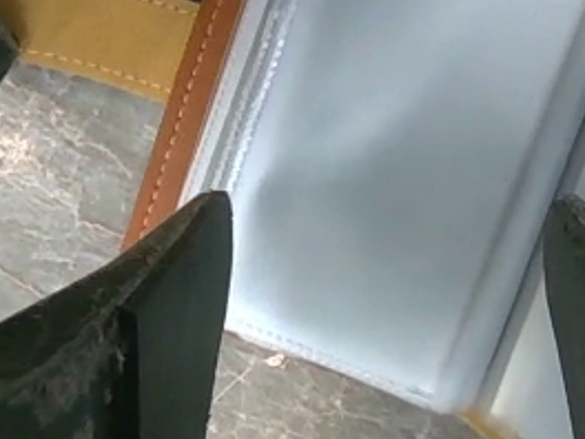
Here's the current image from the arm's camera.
How far does the point at column 380, row 417 sit from the point at column 397, row 369?
[A] 0.011 metres [B] 0.051 metres [C] 0.112 metres [D] 0.023 metres
[D] 0.023 metres
Straight-line distance, the point at column 54, row 58 to the point at column 180, row 14?
[A] 0.027 metres [B] 0.048 metres
[A] 0.027 metres
the depth at the point at column 380, row 417?
[A] 0.191 metres [B] 1.010 metres [C] 0.579 metres [D] 0.332 metres
[A] 0.191 metres
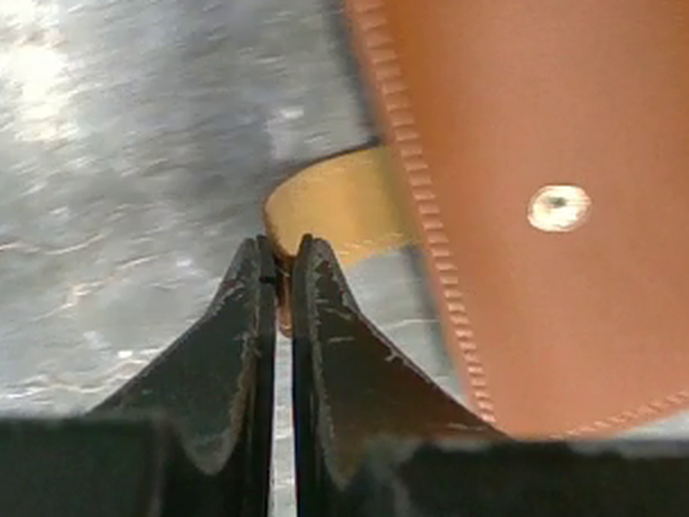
How far does the point at column 100, row 341 sit from the holder near column 615, row 128?
[A] 0.065 metres [B] 0.040 metres [C] 0.107 metres
[C] 0.107 metres
Straight-line distance, the point at column 80, row 66 to the point at column 96, row 157? Use m.
0.017 metres.
the depth at the holder near column 615, row 128?
[A] 0.158 metres [B] 0.268 metres
[A] 0.158 metres
